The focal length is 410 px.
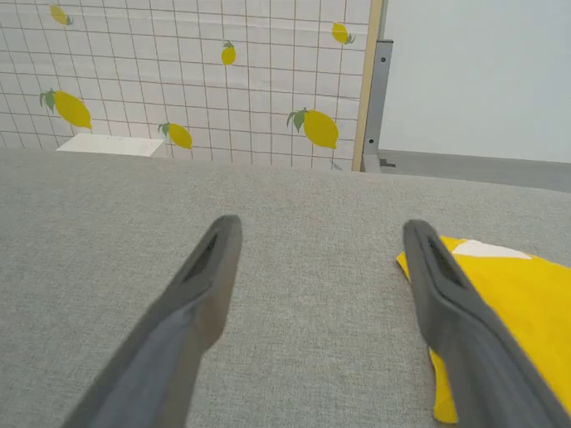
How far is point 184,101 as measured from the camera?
3.071 ft

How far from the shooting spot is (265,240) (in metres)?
0.335

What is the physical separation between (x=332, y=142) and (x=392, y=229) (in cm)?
61.8

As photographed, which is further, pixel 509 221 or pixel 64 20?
pixel 64 20

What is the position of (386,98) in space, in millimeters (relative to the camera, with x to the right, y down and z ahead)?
(267, -304, 1051)

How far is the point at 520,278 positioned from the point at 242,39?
74.2 centimetres

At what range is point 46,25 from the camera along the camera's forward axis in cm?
87.3

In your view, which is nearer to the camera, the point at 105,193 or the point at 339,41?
the point at 105,193

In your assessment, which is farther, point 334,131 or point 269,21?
point 334,131

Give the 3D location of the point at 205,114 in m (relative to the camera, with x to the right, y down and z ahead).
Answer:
(-0.182, -0.231, 0.947)

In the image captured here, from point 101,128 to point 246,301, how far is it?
87.8 cm

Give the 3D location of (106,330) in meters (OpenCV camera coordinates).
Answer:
(-0.108, 0.071, 0.260)

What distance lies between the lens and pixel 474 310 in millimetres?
77

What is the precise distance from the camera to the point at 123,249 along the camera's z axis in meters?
0.321

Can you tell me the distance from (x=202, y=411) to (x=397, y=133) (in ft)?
3.304

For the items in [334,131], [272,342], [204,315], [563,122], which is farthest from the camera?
[563,122]

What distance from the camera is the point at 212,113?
3.099 ft

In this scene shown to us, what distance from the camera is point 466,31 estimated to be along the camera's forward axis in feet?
3.056

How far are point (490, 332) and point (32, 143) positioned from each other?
3.950 ft

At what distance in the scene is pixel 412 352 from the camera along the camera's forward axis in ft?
0.814

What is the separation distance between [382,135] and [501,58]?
34.8cm

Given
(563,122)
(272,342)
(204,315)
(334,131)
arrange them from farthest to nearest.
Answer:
(563,122), (334,131), (272,342), (204,315)

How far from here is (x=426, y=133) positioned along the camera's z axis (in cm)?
109.5
